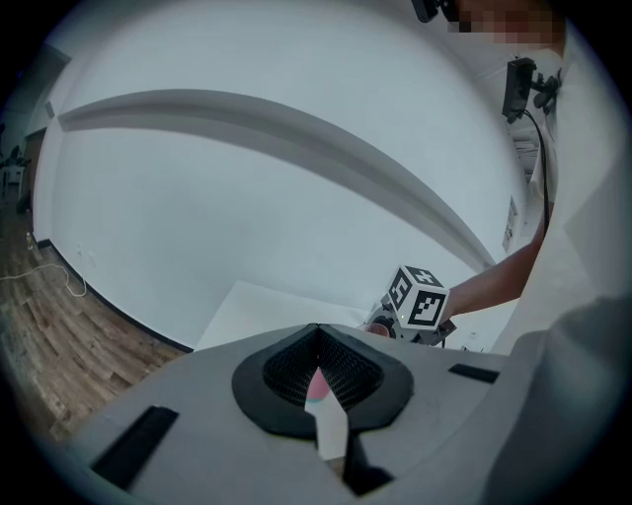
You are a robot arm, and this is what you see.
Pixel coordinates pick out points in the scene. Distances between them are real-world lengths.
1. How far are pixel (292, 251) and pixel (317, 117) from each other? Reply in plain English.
Best guess: 56.8 cm.
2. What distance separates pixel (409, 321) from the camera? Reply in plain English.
Pixel (409, 321) sits about 17.7 cm away.
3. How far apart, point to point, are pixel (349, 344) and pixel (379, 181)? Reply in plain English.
They're about 80.4 cm apart.
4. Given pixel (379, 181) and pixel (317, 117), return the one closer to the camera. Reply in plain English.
Pixel (317, 117) is closer.
